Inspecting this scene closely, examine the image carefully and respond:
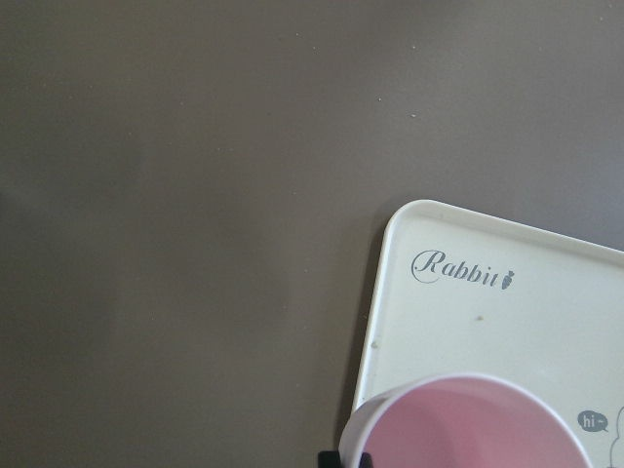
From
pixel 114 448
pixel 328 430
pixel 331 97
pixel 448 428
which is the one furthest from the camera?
pixel 331 97

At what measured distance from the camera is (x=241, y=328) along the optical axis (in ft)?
1.056

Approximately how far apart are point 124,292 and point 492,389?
0.778 feet

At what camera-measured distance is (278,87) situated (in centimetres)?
35.6

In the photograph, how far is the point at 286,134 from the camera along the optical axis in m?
0.351

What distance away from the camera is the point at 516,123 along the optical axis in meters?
0.394

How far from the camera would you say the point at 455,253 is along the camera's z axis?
14.25 inches

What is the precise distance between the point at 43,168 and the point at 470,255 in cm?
32.3

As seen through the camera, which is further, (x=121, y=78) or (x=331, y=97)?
(x=331, y=97)

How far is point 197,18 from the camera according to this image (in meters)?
0.352

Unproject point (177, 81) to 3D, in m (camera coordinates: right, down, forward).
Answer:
(-0.101, -0.117, 0.341)

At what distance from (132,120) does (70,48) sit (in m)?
0.069

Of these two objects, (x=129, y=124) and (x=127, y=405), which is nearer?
(x=127, y=405)

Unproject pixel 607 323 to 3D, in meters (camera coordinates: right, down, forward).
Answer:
(0.248, 0.073, 0.380)

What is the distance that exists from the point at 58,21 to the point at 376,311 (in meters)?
0.317

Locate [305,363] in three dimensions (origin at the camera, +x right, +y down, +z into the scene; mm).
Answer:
(-5, 91, 327)

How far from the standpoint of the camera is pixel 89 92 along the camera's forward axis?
327 millimetres

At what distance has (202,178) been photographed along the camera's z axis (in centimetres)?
33.3

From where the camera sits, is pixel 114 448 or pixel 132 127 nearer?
pixel 114 448

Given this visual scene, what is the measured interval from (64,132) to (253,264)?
6.40 inches

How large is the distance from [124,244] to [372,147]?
0.659 ft

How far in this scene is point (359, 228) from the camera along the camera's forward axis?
0.351 m

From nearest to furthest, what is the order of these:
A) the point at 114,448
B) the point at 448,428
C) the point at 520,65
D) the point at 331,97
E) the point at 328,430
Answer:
the point at 448,428 → the point at 114,448 → the point at 328,430 → the point at 331,97 → the point at 520,65
